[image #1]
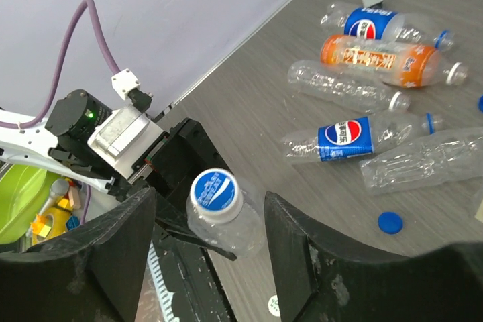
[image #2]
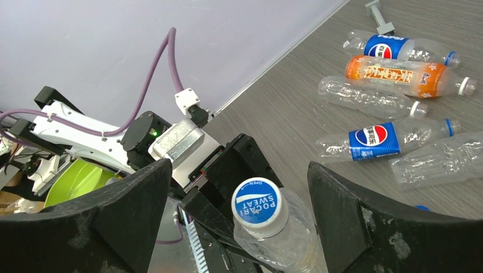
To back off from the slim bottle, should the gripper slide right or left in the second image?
left
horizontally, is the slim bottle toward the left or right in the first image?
right
